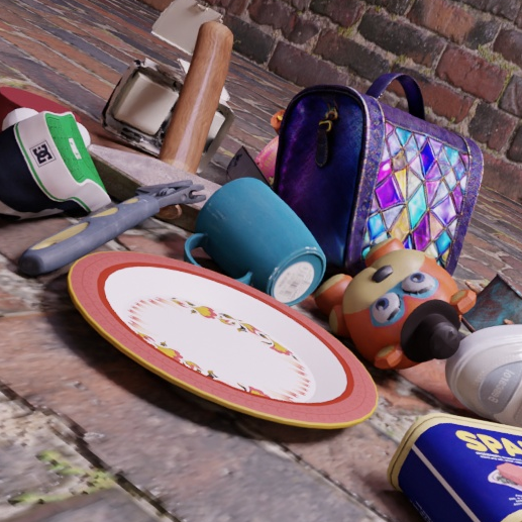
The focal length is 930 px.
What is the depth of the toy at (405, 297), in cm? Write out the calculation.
Opposite edges: (339, 273), (445, 359)
Actual span ~ 11.8 cm
Span in pixels = sqrt((445 - 339)**2 + (359 - 273)**2) = 136 px
Depth = focal length * actual span / span in pixels = 930 * 11.8 / 136 = 80.7 cm
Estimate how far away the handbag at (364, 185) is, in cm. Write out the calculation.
Opposite edges: (272, 172), (482, 172)
Actual span ~ 22.1 cm
Span in pixels = 482 - 272 = 210 px
Depth = focal length * actual span / span in pixels = 930 * 22.1 / 210 = 97.9 cm
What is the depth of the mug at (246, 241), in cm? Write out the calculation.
Opposite edges: (198, 213), (325, 268)
Actual span ~ 12.1 cm
Span in pixels = sqrt((325 - 198)**2 + (268 - 213)**2) = 138 px
Depth = focal length * actual span / span in pixels = 930 * 12.1 / 138 = 81.5 cm
